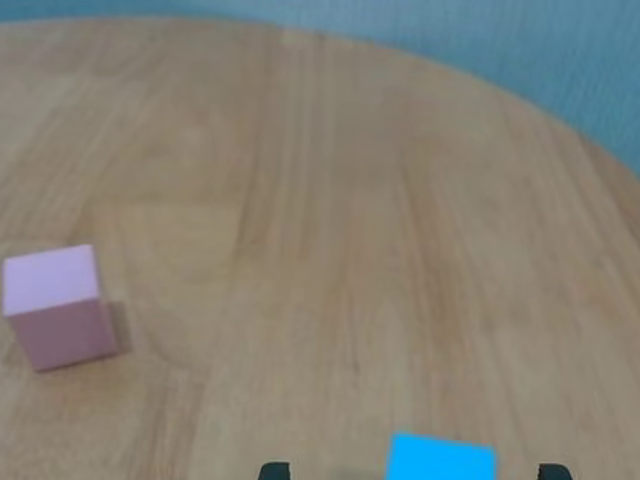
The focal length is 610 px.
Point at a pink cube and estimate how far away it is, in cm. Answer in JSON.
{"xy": [57, 314], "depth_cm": 20.5}
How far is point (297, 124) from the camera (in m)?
0.358
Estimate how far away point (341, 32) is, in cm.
46.1
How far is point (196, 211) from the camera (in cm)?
29.3
